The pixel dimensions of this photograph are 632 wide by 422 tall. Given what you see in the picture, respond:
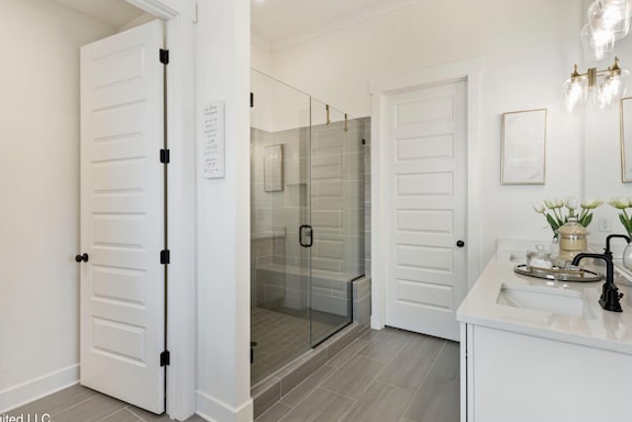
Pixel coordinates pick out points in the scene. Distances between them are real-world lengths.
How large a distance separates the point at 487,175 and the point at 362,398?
207 cm

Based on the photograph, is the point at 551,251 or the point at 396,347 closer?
the point at 551,251

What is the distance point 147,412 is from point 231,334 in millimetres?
803

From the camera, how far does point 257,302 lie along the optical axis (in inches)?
104

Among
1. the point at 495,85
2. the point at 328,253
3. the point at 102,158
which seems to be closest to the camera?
the point at 102,158

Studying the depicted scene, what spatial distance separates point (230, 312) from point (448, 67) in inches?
110

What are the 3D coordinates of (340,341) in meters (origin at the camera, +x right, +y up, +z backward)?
(0.21, -1.17, -2.93)

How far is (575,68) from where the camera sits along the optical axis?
91.6 inches

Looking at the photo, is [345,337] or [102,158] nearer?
[102,158]

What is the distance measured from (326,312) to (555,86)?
2.73m

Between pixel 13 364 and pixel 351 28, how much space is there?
4.11 meters

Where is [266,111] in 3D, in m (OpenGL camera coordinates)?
(-0.42, 0.84, -2.71)

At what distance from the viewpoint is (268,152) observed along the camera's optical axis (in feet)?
8.95

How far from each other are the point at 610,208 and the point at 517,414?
2002mm

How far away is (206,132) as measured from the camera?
6.41 ft

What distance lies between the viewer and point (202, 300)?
6.61ft

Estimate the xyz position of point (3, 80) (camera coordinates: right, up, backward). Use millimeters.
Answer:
(-2079, 867, -2066)

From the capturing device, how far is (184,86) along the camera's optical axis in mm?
1988

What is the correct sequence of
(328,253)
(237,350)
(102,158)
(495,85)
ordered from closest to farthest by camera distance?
(237,350) < (102,158) < (495,85) < (328,253)

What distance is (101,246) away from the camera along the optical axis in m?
2.22

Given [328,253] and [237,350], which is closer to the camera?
[237,350]

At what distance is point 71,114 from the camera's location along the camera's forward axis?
94.0 inches

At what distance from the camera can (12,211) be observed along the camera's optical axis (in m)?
2.10
